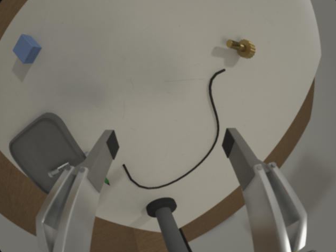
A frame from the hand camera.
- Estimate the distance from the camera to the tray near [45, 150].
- Looks like 0.165 meters.
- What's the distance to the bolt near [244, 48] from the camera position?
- Approximately 0.183 meters.
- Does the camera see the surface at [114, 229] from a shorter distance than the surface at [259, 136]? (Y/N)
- N.
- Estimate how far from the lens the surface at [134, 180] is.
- It's roughly 0.261 meters from the lens.
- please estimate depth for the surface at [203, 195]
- It's roughly 0.386 meters from the lens.
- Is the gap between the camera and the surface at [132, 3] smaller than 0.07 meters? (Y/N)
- N.
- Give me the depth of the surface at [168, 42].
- 0.171 meters, roughly.
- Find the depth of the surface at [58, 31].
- It's roughly 0.106 meters from the lens.
